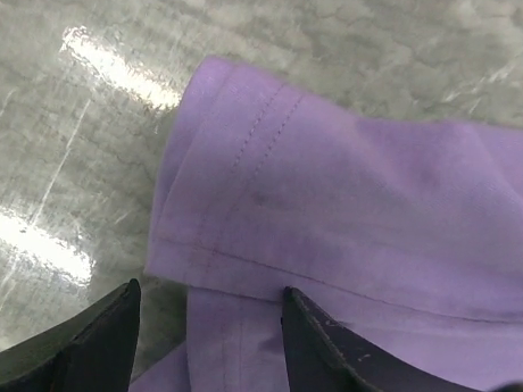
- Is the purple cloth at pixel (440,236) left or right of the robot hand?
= right
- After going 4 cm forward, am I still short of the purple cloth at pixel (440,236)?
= No.
